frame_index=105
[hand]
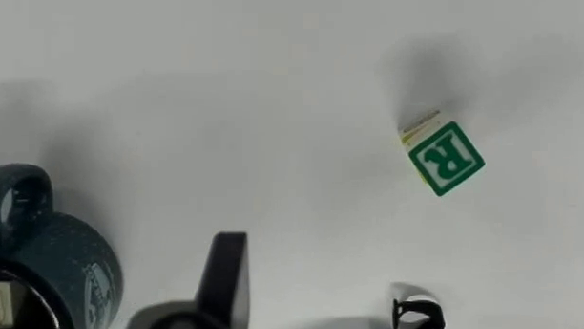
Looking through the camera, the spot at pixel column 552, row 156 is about 41.4 centimeters away.
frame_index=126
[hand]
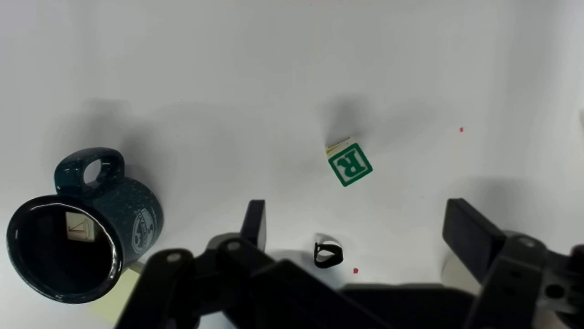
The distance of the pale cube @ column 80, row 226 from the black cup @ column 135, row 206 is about 6.5 centimeters.
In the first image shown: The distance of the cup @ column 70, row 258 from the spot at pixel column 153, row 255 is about 6.4 centimeters.
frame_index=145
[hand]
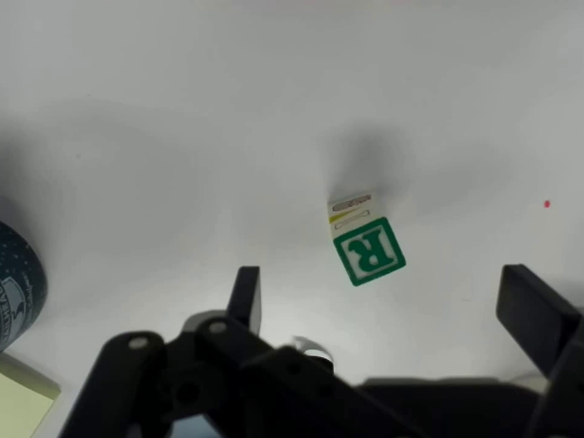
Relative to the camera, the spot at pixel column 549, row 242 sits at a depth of 28.5 centimeters.
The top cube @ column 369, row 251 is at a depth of 22.1 centimeters.
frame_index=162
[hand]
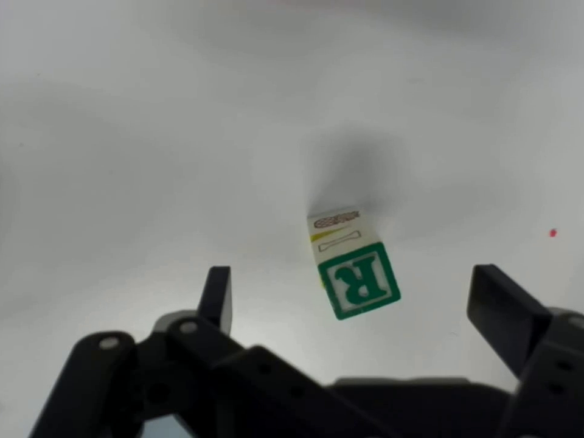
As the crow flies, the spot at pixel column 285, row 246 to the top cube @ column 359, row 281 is 7.4 centimeters.
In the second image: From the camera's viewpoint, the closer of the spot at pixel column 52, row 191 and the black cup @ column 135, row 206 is the black cup @ column 135, row 206.
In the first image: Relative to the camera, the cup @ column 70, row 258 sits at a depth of 40.1 centimeters.
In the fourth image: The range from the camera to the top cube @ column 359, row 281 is 19.0 centimeters.
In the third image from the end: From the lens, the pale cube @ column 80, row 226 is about 34.6 centimeters away.
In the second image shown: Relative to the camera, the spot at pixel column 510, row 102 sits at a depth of 32.6 centimeters.
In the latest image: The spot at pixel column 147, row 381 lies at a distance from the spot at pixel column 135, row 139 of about 15.8 centimeters.
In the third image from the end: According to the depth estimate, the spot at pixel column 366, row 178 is 35.5 centimeters from the camera.
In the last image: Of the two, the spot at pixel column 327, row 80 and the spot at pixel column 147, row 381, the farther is the spot at pixel column 327, row 80.
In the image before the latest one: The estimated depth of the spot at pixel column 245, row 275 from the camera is 14.8 centimeters.
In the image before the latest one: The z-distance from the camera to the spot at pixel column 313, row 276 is 30.0 centimeters.
